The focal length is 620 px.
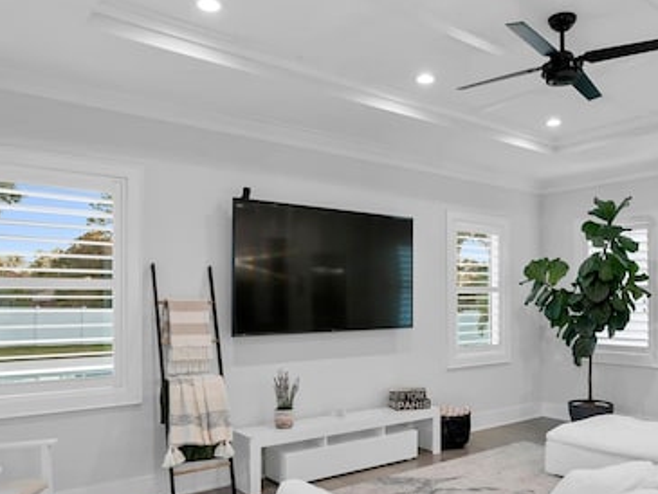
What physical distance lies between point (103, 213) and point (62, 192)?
26 cm

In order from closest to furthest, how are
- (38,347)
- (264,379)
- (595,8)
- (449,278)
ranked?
(595,8) < (38,347) < (264,379) < (449,278)

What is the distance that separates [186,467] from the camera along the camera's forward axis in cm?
397

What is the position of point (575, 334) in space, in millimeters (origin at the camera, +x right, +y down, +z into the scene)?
(2291, 807, 5484)

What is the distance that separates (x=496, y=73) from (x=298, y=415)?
9.45 feet

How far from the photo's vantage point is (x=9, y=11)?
3210 millimetres

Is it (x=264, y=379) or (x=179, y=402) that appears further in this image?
(x=264, y=379)

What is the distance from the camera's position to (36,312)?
12.8ft

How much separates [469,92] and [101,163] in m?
2.44

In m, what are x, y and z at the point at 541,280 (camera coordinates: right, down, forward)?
(2.10, 0.33, 5.89)

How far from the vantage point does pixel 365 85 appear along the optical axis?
4.15m

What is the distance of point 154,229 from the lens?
14.2 feet

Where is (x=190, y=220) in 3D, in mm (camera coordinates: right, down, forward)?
(-939, -170, 4469)

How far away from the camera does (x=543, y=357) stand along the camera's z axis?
21.5 ft

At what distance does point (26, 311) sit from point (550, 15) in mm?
3352

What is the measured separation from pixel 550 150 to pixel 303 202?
7.63 feet

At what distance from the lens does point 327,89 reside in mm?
4070

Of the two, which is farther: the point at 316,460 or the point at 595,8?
the point at 316,460

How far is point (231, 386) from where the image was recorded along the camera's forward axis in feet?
14.9

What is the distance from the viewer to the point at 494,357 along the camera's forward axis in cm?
614

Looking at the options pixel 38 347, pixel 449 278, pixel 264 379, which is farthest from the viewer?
pixel 449 278

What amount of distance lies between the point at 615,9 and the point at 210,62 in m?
2.16

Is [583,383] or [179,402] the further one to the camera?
[583,383]
